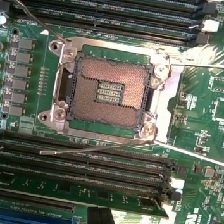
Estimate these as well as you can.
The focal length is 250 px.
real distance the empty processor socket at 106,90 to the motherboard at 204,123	8.2 cm
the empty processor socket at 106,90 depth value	19.6 cm
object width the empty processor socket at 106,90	5.9 cm
